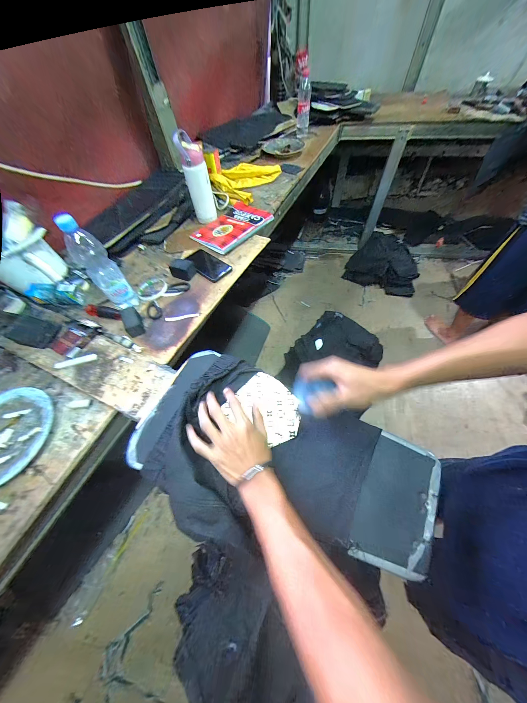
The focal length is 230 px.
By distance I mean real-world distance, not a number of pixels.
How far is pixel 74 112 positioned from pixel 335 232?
1774 millimetres

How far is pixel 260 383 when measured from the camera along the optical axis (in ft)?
1.54

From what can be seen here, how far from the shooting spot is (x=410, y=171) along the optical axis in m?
1.71

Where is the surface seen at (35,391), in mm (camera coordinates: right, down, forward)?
(-488, 86, 490)

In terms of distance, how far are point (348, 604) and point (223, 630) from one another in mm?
350

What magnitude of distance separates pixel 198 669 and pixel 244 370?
1.616ft

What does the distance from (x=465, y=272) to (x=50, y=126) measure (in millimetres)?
2340

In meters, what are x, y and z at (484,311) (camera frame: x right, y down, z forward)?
(1.132, -0.203, 1.170)

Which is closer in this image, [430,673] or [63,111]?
[63,111]

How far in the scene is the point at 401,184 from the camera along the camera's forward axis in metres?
1.75

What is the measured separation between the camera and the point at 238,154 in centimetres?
104.2

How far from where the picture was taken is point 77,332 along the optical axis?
547mm

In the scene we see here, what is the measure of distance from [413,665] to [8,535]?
1.30 m

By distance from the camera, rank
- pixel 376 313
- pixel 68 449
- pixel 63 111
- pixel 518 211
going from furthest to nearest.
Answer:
pixel 518 211 → pixel 376 313 → pixel 63 111 → pixel 68 449

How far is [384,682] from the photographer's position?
0.535ft

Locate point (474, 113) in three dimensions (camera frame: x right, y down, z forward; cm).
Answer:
(113.4, -128.2, 123.2)

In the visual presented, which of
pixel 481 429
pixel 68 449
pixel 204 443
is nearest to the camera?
pixel 204 443

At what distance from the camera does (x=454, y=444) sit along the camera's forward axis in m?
1.18

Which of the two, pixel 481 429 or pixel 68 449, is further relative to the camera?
pixel 481 429

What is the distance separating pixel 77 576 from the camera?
0.91 m

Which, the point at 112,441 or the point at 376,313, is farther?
the point at 376,313

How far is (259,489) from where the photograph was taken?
321mm

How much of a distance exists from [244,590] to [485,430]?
1.40 meters
